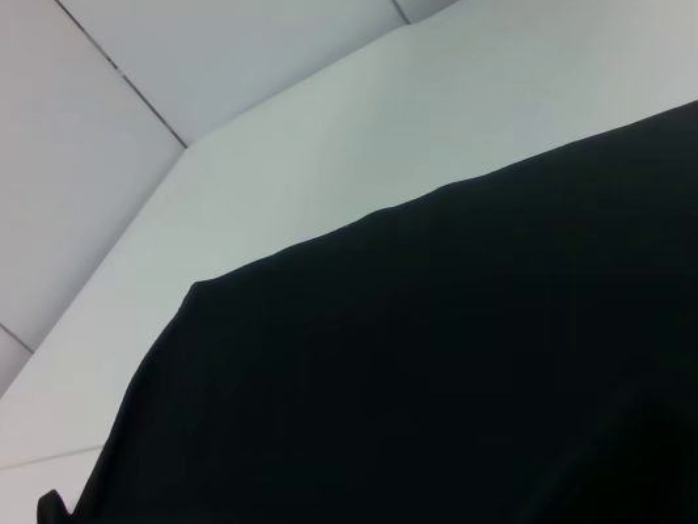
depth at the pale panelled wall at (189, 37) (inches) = 41
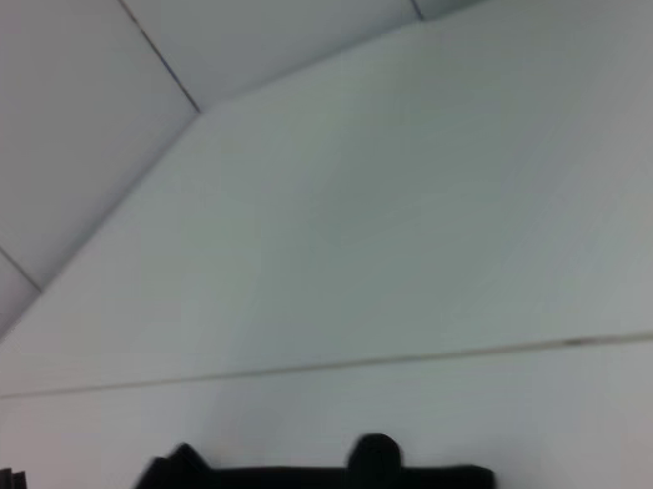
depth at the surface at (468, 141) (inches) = 26
